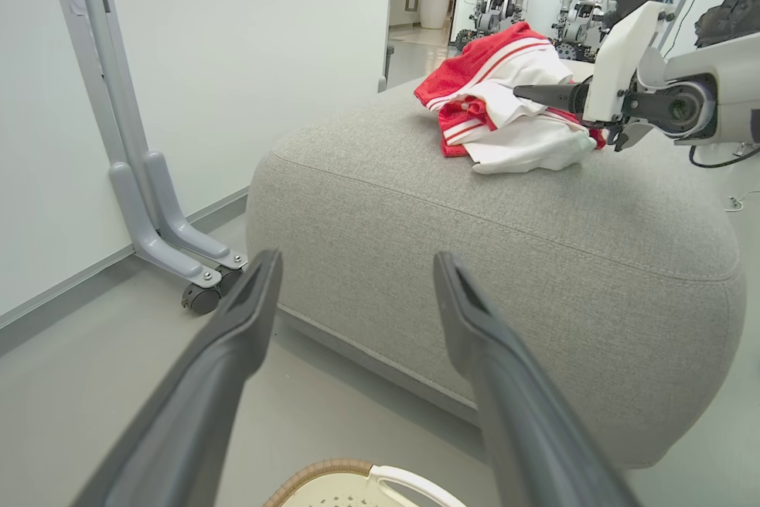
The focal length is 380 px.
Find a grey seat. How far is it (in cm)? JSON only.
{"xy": [509, 232], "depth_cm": 34.7}
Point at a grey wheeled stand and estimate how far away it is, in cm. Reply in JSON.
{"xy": [161, 223], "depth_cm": 74.5}
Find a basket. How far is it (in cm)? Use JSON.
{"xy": [385, 479], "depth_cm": 32.9}
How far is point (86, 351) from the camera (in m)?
0.601
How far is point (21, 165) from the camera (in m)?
0.521
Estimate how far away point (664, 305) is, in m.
0.301
